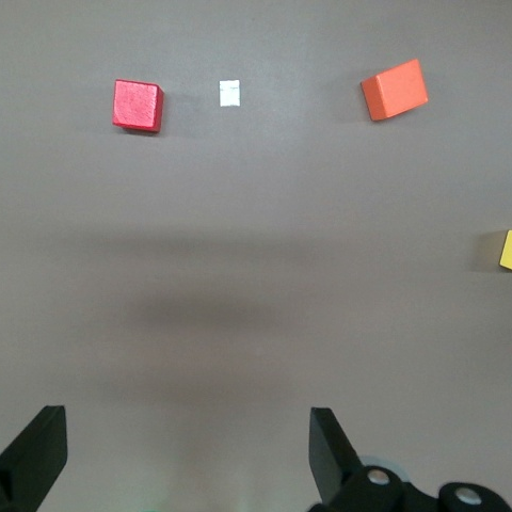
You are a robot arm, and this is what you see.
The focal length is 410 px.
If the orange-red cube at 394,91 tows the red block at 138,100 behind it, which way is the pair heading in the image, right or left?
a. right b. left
a
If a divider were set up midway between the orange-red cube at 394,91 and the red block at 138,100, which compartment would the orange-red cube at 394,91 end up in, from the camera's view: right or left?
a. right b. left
a
